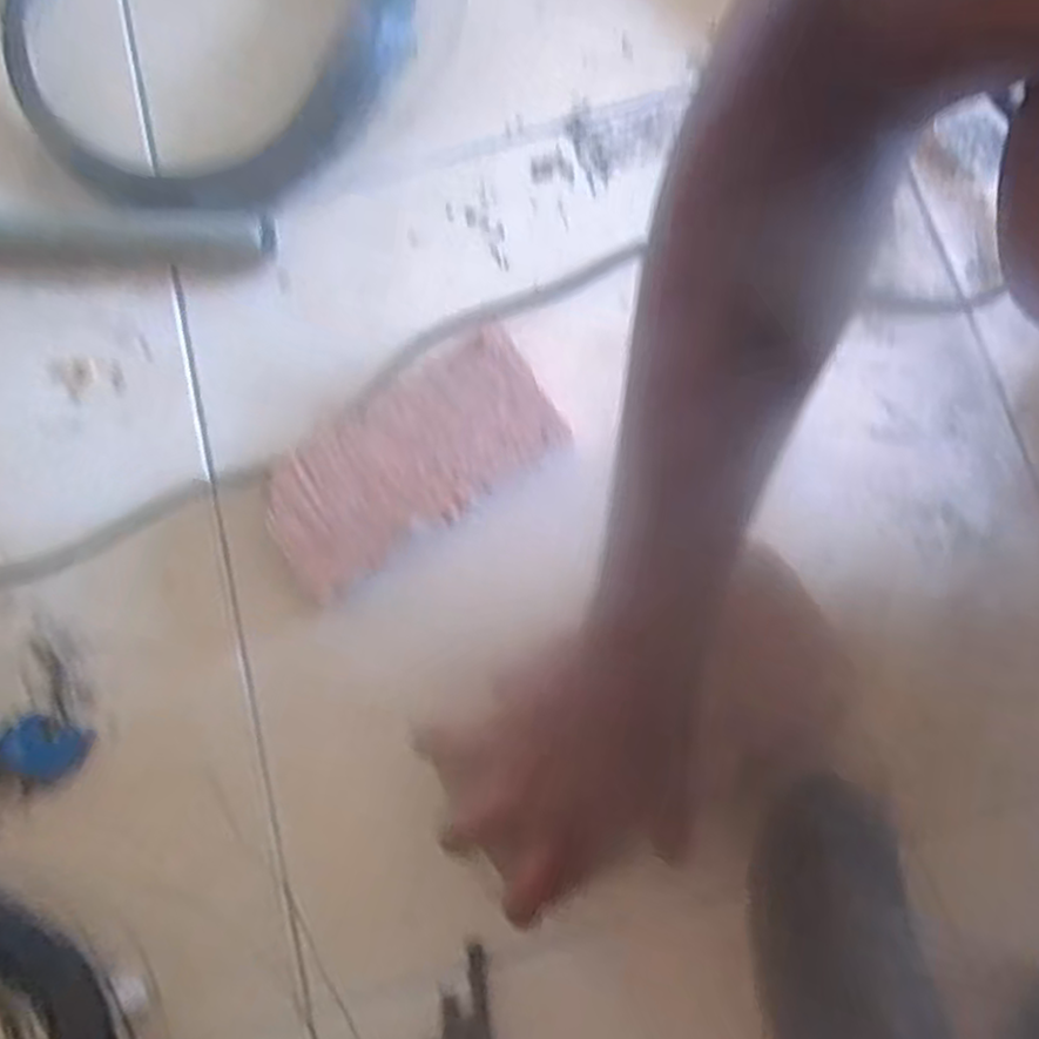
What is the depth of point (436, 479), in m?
0.497
